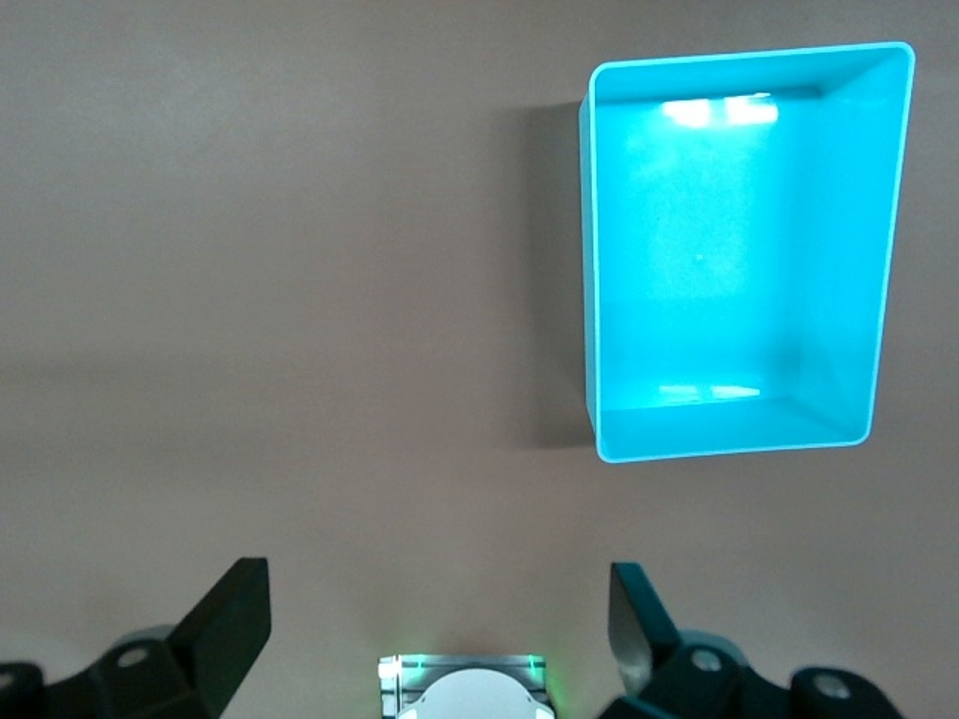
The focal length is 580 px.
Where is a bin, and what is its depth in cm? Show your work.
Pixel: (883, 241)
Edge pixels: (745, 54), (757, 451)
Apparent size = √((757 - 745)² + (451 - 54)²) = 397 px
Actual size ≈ 32.4 cm
Distance = focal length × actual size / apparent size = 580 × 32.4 / 397 = 47.3 cm
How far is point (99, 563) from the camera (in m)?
0.639
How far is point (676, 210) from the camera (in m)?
0.550
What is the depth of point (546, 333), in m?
0.578
